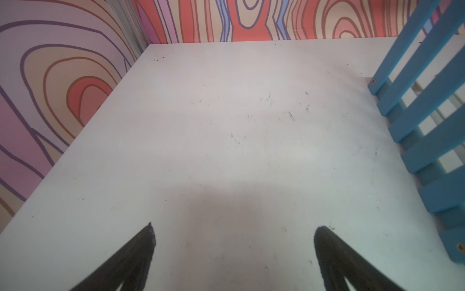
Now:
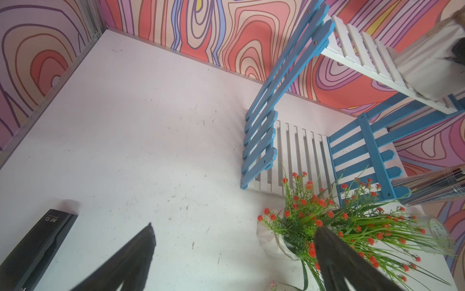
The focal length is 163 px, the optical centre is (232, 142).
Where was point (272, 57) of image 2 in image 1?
out of view
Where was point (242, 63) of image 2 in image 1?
[326, 20]
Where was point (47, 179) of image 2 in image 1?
[42, 257]
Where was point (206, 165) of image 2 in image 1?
[325, 198]
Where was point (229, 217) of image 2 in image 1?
out of view
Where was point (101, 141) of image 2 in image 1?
[130, 174]
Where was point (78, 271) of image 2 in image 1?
out of view
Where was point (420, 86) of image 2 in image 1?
out of view
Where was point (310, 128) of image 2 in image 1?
out of view
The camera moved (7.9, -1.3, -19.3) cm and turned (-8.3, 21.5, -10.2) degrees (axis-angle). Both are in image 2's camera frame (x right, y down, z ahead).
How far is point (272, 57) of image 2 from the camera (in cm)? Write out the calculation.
In image 1: out of view, so can't triangulate
Depth by eye ≈ 53.7 cm
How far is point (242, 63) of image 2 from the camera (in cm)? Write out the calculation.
In image 1: (326, 20)
Lens distortion: small, but non-square pixels can throw off triangulation
Depth by eye ≈ 55.6 cm
